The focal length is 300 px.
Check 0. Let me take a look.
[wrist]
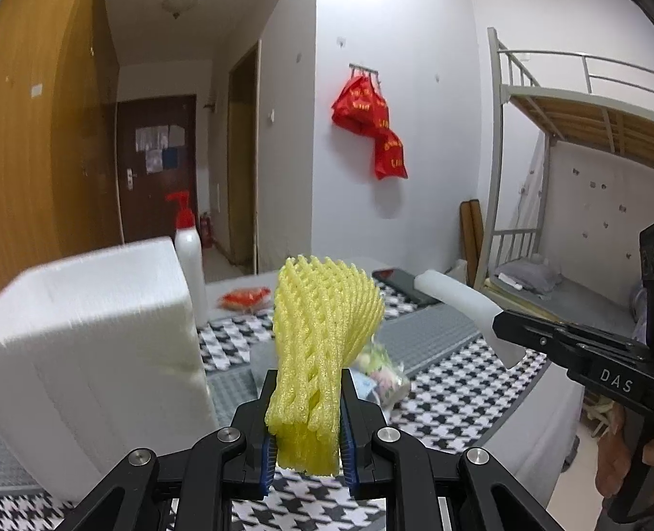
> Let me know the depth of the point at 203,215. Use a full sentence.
From the viewpoint of this photo, the point at 203,215 is 3.57 m away.
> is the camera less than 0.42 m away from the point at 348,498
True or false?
True
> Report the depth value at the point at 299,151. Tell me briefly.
The camera depth at the point at 299,151 is 1.52 m.
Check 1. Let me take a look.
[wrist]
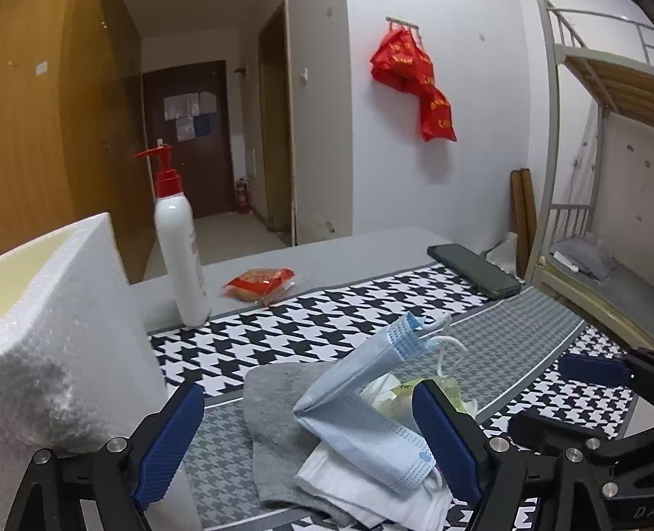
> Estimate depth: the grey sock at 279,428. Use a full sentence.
Along the camera's viewing axis, the grey sock at 279,428 is 0.17 m out.
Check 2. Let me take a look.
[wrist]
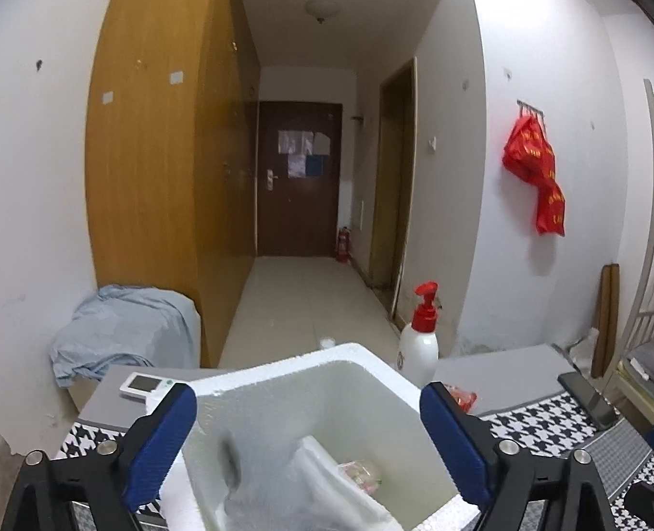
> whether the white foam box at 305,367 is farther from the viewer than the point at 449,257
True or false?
False
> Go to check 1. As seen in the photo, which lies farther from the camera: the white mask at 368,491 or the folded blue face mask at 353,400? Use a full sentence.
Of the white mask at 368,491 and the folded blue face mask at 353,400, the one with the larger depth is the folded blue face mask.
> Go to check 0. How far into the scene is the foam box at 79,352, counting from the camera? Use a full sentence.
Measured from the camera, the foam box at 79,352 is 0.11 m away.
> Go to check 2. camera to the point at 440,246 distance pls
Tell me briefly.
The point at 440,246 sits 1.60 m from the camera.
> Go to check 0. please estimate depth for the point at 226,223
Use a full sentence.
The distance from the camera to the point at 226,223 is 2.93 m.
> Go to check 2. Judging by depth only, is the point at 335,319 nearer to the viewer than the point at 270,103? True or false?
True
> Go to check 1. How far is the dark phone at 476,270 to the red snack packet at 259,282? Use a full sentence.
Measured in 3D, the distance from the dark phone at 476,270 to the red snack packet at 259,282 is 0.31 m.
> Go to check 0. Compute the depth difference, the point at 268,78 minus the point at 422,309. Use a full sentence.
The point at 268,78 is farther from the camera than the point at 422,309 by 1.21 m.
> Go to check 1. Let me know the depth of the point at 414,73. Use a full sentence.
Measured from the camera, the point at 414,73 is 1.09 m away.
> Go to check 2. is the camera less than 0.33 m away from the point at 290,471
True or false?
True
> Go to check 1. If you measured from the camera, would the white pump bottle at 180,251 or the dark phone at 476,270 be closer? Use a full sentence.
Of the white pump bottle at 180,251 and the dark phone at 476,270, the one in front from the camera's view is the white pump bottle.
